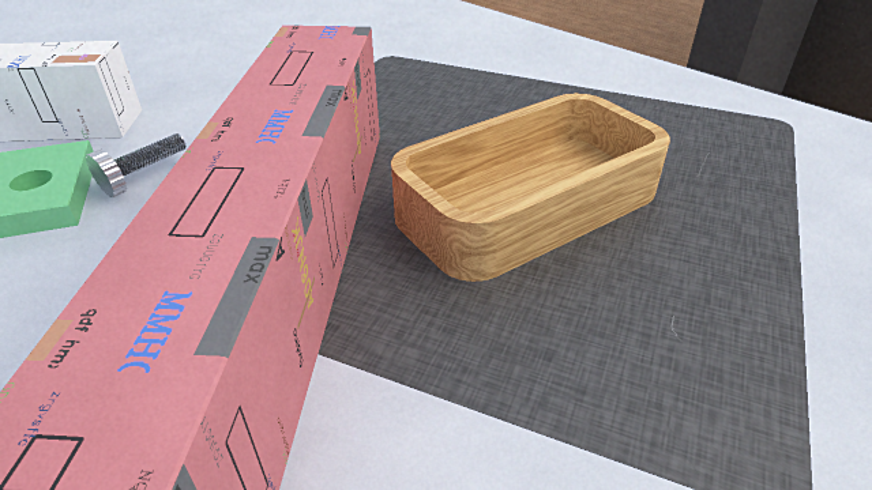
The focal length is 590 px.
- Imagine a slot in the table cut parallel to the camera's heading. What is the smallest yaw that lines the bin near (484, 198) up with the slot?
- 57°.
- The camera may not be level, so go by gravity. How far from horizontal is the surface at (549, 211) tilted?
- 90°.
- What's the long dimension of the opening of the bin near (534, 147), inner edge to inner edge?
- 11.7 cm.
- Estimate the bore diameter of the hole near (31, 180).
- 1.9 cm.
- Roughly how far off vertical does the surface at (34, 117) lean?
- 0°.
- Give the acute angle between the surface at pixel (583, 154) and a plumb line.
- 90°.
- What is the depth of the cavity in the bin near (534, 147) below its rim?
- 2.5 cm.
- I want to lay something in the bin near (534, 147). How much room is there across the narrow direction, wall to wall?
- 5.7 cm.
